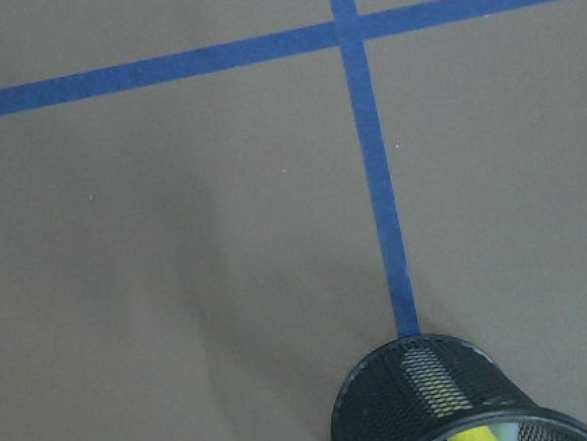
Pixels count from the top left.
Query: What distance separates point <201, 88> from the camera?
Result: 25.8 centimetres
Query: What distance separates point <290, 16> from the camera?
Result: 25.7 centimetres
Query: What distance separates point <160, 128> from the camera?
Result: 25.9 centimetres
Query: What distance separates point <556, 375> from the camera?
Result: 27.3 centimetres
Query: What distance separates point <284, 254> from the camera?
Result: 26.5 centimetres
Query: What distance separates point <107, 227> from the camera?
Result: 26.2 centimetres
